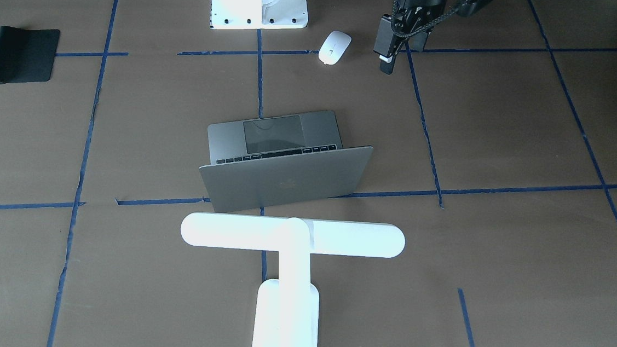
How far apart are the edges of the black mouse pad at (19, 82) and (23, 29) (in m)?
0.159
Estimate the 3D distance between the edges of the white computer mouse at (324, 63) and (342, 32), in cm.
11.1
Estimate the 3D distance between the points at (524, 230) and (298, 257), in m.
0.646
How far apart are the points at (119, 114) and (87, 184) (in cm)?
18.3
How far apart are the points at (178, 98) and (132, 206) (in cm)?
28.1
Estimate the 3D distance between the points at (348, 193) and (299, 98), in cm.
27.3
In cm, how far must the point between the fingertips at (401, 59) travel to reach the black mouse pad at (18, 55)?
93.6
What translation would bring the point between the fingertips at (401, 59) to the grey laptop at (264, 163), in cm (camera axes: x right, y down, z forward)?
-23.2, 17.5, 1.5
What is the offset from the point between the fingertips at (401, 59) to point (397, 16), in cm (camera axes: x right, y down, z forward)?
-3.6, -3.8, -9.9
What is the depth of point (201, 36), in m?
1.014
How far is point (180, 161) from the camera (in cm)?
86.3
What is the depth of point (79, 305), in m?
0.732
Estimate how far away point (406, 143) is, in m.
0.912
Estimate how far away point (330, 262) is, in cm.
78.3
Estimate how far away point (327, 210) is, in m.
0.831
